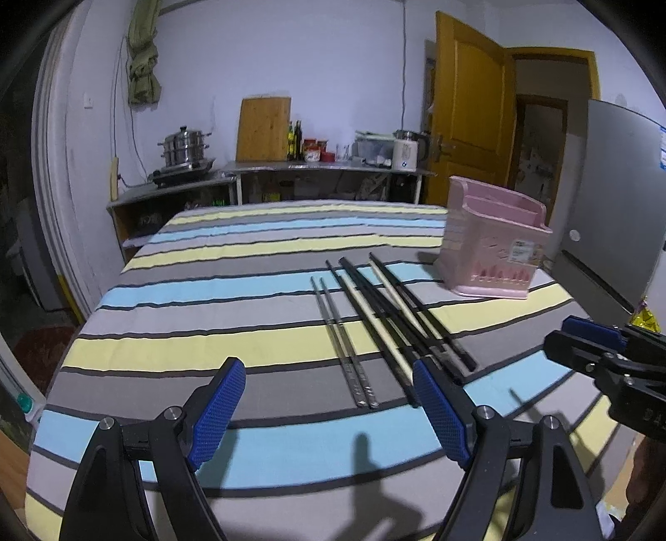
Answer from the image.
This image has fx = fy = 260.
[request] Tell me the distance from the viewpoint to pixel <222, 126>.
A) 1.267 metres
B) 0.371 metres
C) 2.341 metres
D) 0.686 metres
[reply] A)
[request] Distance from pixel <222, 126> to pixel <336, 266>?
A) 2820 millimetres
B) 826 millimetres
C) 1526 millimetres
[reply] C)
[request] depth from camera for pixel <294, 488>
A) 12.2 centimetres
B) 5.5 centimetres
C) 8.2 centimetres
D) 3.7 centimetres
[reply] A)
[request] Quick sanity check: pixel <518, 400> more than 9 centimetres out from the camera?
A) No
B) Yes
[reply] B)
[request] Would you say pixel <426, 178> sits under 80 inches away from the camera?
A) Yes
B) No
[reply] A)
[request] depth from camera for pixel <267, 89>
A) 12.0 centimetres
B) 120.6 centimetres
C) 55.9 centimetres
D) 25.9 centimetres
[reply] B)
